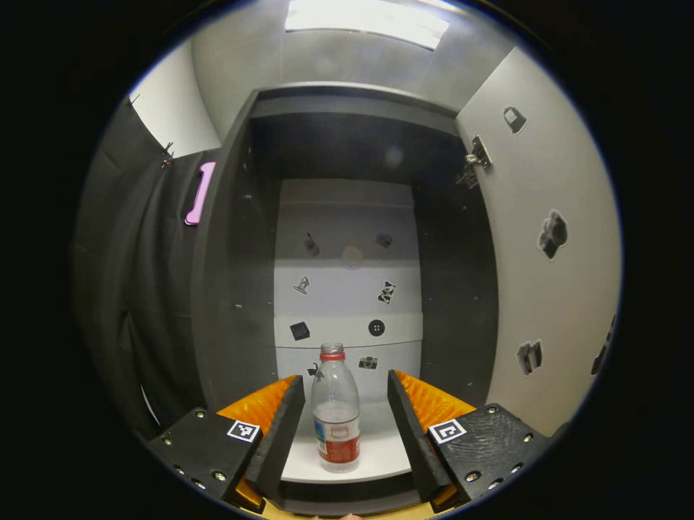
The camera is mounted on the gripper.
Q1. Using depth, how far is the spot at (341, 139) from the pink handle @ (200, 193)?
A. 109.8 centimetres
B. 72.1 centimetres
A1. B

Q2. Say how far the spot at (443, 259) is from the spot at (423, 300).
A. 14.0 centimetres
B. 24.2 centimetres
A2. A

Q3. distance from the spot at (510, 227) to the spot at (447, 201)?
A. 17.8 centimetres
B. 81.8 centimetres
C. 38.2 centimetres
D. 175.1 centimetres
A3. A

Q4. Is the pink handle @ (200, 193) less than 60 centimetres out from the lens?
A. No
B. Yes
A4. A

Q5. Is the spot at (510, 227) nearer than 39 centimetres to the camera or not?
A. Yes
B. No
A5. A

